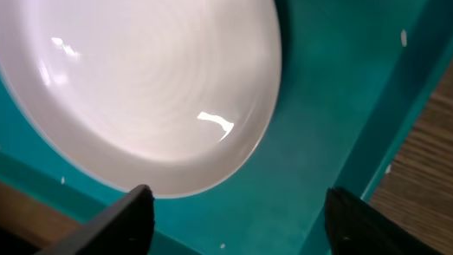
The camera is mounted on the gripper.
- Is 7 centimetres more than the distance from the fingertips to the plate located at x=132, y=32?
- No.
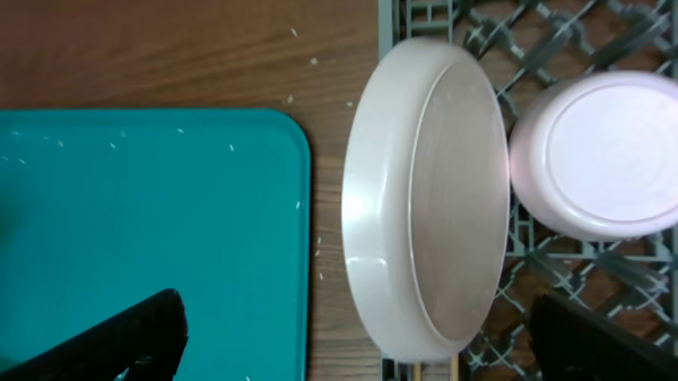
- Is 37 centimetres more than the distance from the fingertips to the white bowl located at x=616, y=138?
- Yes.
